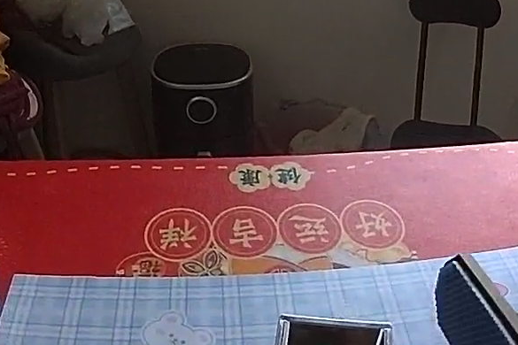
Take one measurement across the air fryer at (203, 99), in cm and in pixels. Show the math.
True span ~ 23.1 cm
Edge pixels: (151, 101), (252, 99)
Span in the image = sqrt((252 - 151)**2 + (101 - 99)**2) = 101 px
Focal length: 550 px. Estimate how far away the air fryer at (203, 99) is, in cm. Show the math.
Distance from the camera = focal length * true span / span in the image = 550 * 23.1 / 101 = 125.8 cm
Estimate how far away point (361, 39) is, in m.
1.391
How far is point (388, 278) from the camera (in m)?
0.519
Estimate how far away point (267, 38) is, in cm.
138.4
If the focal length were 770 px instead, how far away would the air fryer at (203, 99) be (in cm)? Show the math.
Distance from the camera = focal length * true span / span in the image = 770 * 23.1 / 101 = 176.1 cm
